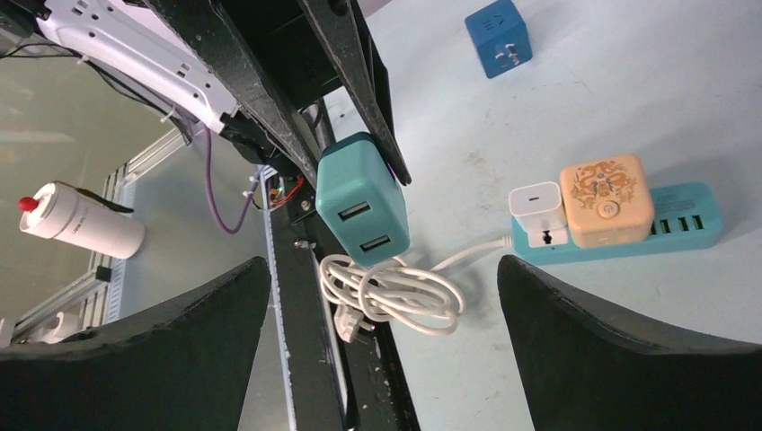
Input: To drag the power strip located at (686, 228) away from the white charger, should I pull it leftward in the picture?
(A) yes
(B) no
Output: B
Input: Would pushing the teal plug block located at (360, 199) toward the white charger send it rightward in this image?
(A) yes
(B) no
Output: A
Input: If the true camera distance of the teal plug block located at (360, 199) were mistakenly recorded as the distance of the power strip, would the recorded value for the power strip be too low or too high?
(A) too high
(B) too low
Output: B
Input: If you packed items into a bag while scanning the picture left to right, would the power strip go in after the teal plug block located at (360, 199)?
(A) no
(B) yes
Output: B
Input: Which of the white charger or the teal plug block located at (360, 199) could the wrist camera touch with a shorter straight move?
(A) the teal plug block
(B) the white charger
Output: A
